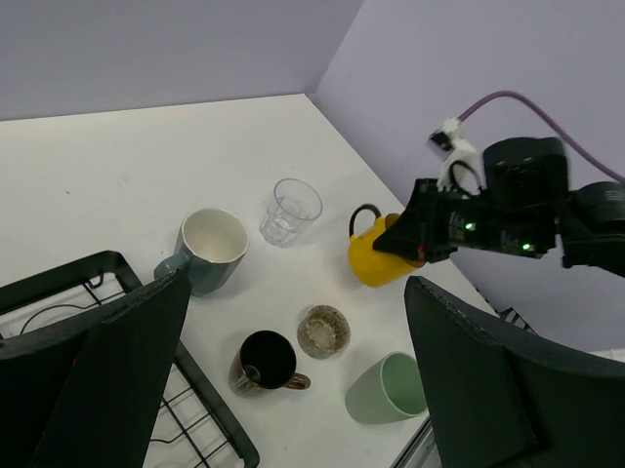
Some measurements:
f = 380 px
If you number the objects in this photo along a horizontal line so that the pale green tumbler gets a larger number than the grey mug at (211,244), do you start counting from the right or left?
a: left
b: right
Answer:
a
Someone named the side of the black mug at (264,366) that the yellow mug at (376,268) is on and got it wrong. Which side did they name, left or right?
a: left
b: right
Answer:
a
Which word, left or right, makes 'the grey mug at (211,244) is not to the ___ of the gripper' true from the camera's view?
a: right
b: left
Answer:
a
If this image loads line by line from the bottom up, which of the black mug at (264,366) or the grey mug at (211,244) appears on screen first?
a: the grey mug
b: the black mug
Answer:
b
Hooking the dish rack at (198,433) and towing it rightward across the picture would take it which way, toward the centre or away from the centre?
a: away from the centre
b: toward the centre
Answer:
b
